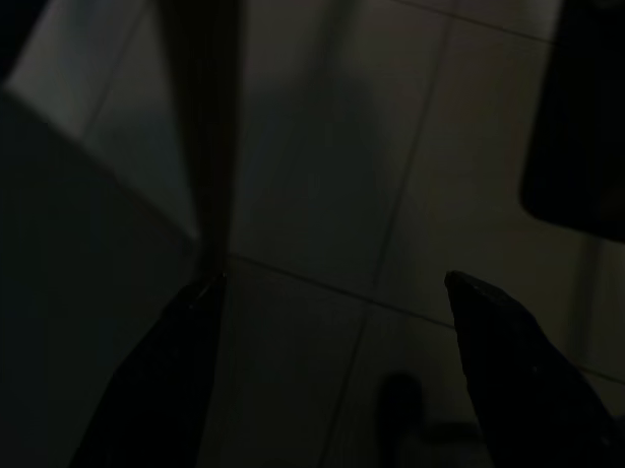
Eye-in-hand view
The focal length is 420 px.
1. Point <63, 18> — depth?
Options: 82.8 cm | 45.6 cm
82.8 cm
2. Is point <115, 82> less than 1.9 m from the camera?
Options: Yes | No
Yes
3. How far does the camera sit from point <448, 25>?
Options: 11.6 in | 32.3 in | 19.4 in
32.3 in
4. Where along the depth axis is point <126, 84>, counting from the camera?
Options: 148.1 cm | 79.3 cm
79.3 cm
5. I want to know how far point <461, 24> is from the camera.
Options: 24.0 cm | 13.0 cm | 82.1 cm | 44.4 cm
82.1 cm
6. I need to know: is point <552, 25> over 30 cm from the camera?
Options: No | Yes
Yes
